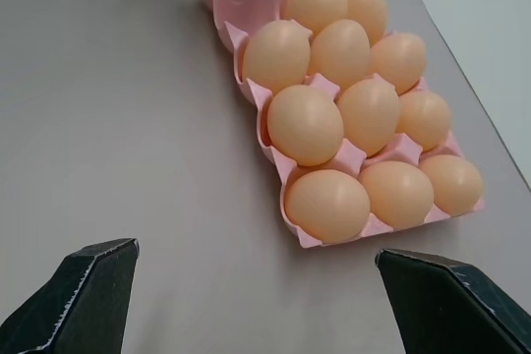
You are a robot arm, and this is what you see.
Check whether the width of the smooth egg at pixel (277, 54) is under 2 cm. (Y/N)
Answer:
N
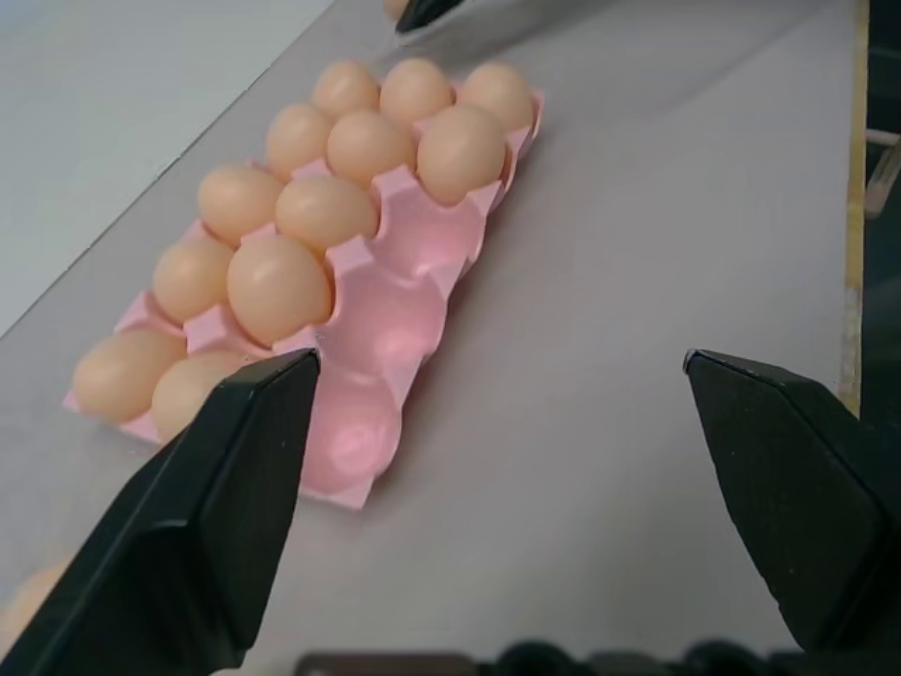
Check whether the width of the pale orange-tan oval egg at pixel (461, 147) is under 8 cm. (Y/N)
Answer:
Y
